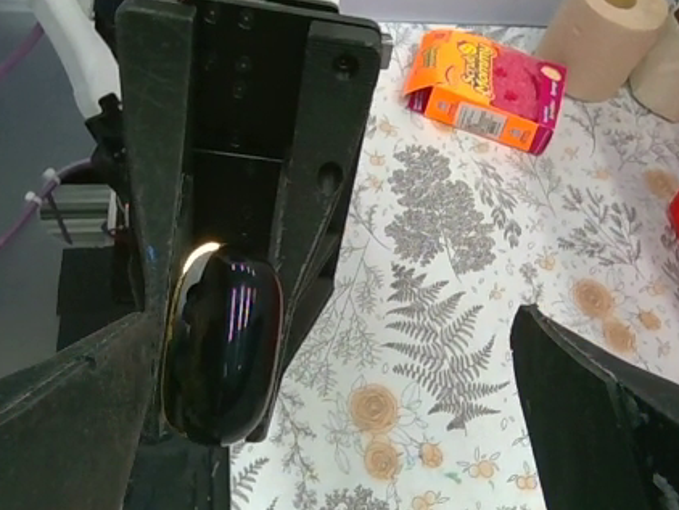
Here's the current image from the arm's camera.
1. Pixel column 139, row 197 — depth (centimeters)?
From the lens, pixel column 139, row 197 is about 18.4 cm away.
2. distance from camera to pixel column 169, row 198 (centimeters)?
Pixel column 169, row 198 appears at a camera distance of 18.4 cm.
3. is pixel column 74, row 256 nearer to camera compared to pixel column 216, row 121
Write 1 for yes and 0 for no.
0
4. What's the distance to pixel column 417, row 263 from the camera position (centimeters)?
The scene depth at pixel column 417, row 263 is 58.4 cm.
